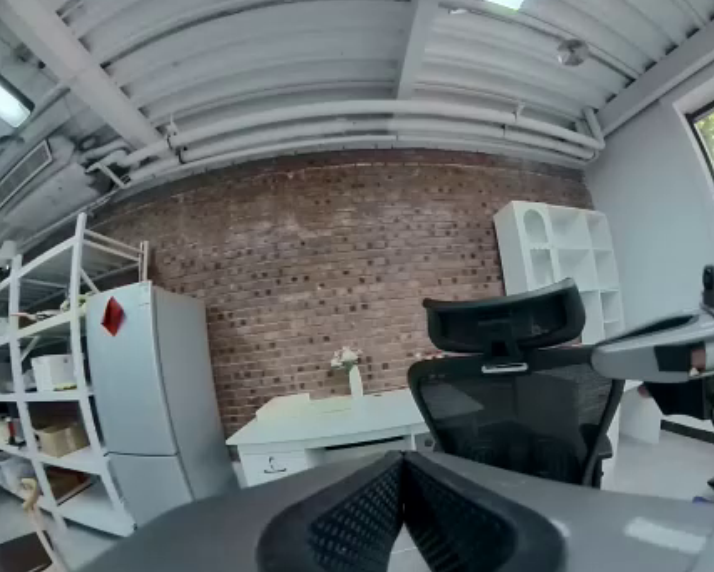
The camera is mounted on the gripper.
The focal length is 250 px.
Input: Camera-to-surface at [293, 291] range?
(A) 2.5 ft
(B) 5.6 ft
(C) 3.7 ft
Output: (B)
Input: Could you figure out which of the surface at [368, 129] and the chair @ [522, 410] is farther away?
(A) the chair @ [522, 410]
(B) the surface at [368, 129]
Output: (B)
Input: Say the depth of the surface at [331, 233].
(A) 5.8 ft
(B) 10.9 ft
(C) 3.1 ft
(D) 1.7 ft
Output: (A)
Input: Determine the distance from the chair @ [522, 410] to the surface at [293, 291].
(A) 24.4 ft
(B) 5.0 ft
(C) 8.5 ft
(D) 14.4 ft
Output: (B)
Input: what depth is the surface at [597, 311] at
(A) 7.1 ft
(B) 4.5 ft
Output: (B)
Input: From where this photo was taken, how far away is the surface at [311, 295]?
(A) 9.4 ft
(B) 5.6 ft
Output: (B)
